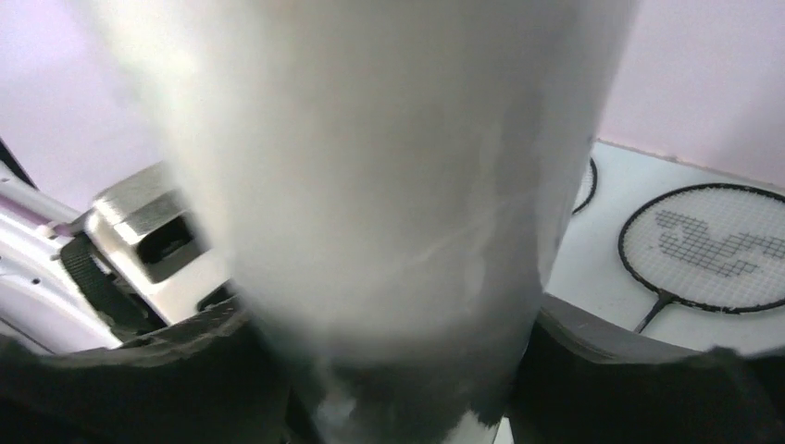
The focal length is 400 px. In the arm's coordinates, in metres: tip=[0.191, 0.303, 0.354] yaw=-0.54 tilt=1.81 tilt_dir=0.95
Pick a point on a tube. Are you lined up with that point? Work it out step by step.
Tube: at (370, 185)
Where the gripper would land, going straight down: below the image
Error right in the image ≈ 0.021 m
Error up in the image ≈ -0.061 m (as if seen from straight overhead; perspective puts the point's pixel above the landing spot)
Image right, in the arm's axes = (cos(yaw), sin(yaw)) = (cos(-0.54), sin(-0.54)) = (0.858, -0.514)
Image up, in the arm's axes = (-sin(yaw), cos(yaw)) = (0.514, 0.858)
Move = error right × image right + error up × image up = 0.021 × (0.858, -0.514) + (-0.061) × (0.514, 0.858) = (-0.013, -0.063) m
Goal = tip + move = (0.191, 0.303) + (-0.013, -0.063) = (0.178, 0.240) m
Length of the move = √((-0.013)² + (-0.063)²) = 0.064 m
Lined up (within 0.02 m)? 0.064 ≥ 0.02, so no
